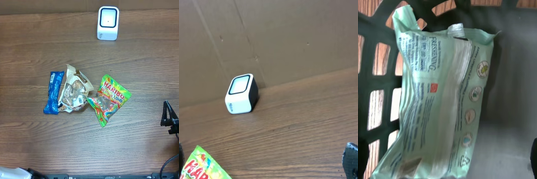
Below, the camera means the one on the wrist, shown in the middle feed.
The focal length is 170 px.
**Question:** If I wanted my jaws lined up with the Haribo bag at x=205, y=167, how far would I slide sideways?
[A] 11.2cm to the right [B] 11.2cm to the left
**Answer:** B

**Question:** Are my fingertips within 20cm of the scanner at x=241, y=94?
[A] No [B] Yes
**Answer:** A

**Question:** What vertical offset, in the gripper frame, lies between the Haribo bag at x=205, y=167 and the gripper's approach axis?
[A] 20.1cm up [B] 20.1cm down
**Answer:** B

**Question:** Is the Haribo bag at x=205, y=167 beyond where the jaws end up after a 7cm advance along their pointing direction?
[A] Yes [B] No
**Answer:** A

